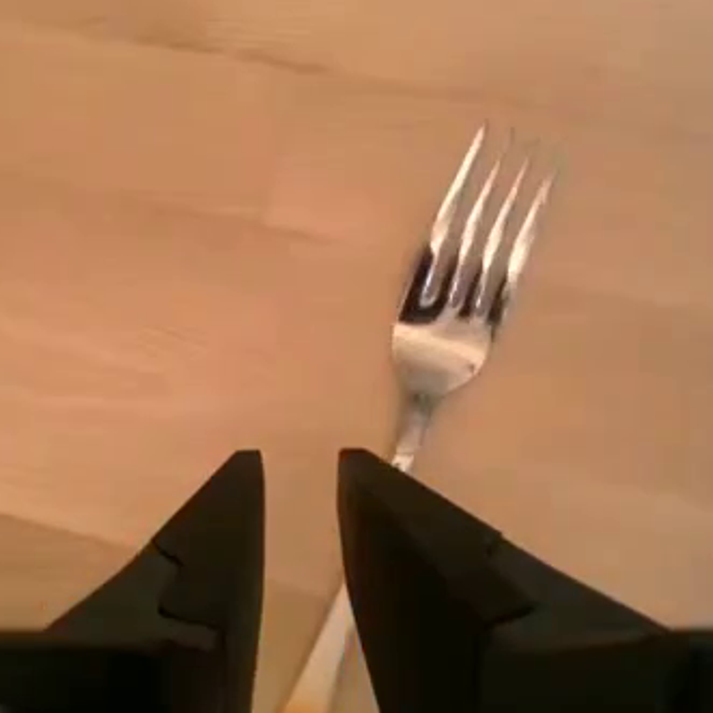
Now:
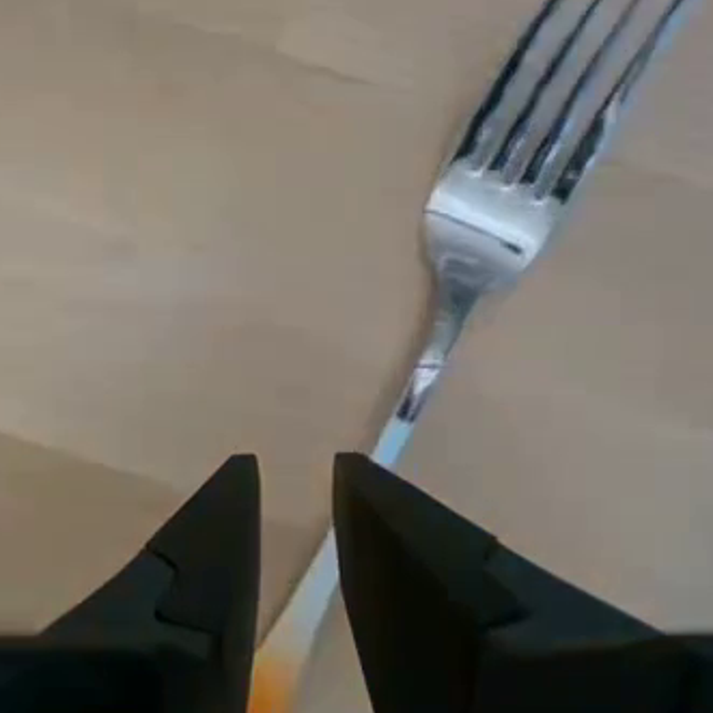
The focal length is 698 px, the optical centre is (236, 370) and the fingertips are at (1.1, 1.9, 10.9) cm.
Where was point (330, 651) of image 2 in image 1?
[347, 704]
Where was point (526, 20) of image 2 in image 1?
[449, 189]
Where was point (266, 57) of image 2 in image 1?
[254, 230]
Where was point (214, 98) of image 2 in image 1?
[218, 263]
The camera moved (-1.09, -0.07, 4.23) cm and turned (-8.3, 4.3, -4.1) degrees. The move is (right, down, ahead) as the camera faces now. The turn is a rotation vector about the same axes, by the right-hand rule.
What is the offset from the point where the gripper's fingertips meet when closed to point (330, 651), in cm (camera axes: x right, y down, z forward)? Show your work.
In image 1: (347, 704)
Lens distortion: small
Corrected for the turn = (347, 704) rotated by (8.3, -4.3, 4.1) degrees = (270, 590)
Shift in y = 590 − 651 = -61 px
Pixels from centre = 590 − 370 = 220 px
Depth = (focal length × move down − pixels from centre × move ahead) / shift = (698 × (-0.07) − 220 × 4.23) / (-61) = (-48.86 − 930.6) / (-61) = -979.46 / (-61) = 16.1 cm
Right of the camera = (x − centre x) × depth / focal length = (330 − 236) × 16.1 / 698 = 2.2 cm
Down from the camera = (y − centre y) × depth / focal length = (651 − 370) × 16.1 / 698 = 6.5 cm
From the fingertips = (right, down, depth) − fingertips = (2.2, 6.5, 16.1) − (1.1, 1.9, 10.9) = (1.1, 4.6, 5.2) cm
Would the fingertips close on that exact spot? no
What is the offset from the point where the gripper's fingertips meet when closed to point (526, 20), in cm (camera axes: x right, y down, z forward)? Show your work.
In image 1: (449, 189)
Lens distortion: small
Corrected for the turn = (449, 189) rotated by (8.3, -4.3, 4.1) degrees = (418, 96)
Shift in x = 418 − 526 = -108 px
Pixels from centre = 418 − 236 = 182 px
Depth = (focal length × move right − pixels from centre × move ahead) / shift = (698 × (-1.09) − 182 × 4.23) / (-108) = (-760.82 − 769.86) / (-108) = -1530.68 / (-108) = 14.2 cm
Right of the camera = (x − centre x) × depth / focal length = (526 − 236) × 14.2 / 698 = 5.9 cm
Down from the camera = (y − centre y) × depth / focal length = (20 − 370) × 14.2 / 698 = -7.1 cm
From the fingertips = (right, down, depth) − fingertips = (5.9, -7.1, 14.2) − (1.1, 1.9, 10.9) = (4.8, -9.0, 3.3) cm
Would the fingertips close on that exact spot? no
